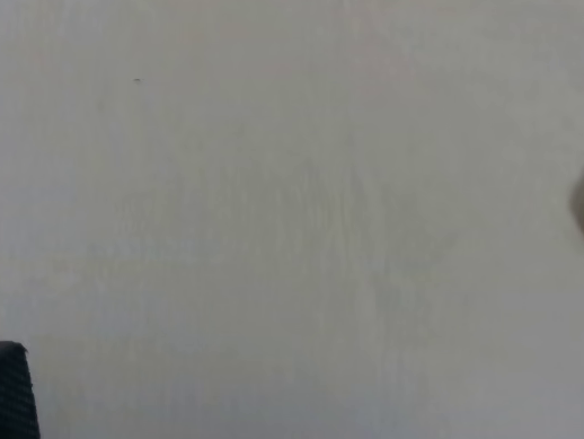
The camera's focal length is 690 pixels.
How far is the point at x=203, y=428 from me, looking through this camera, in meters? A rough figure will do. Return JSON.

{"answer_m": 0.33}

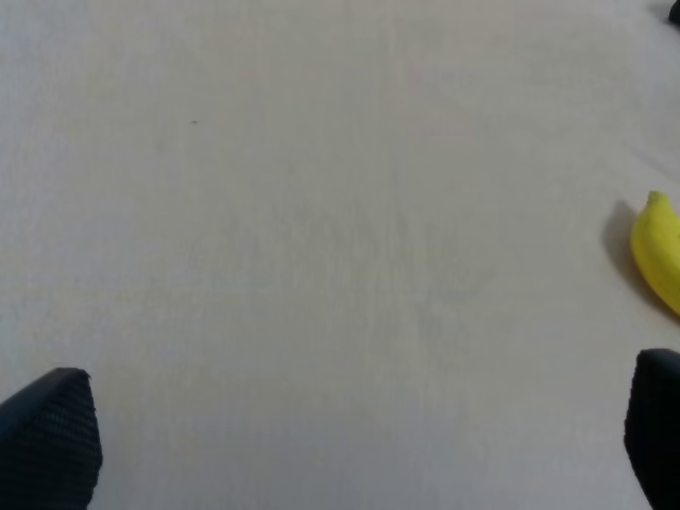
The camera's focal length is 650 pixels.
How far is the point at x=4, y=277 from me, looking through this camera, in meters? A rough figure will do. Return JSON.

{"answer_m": 0.37}

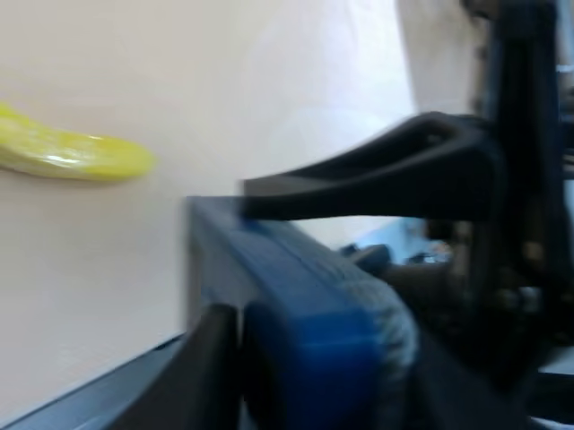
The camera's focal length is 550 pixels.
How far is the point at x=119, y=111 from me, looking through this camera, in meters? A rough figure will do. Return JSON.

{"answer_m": 0.42}

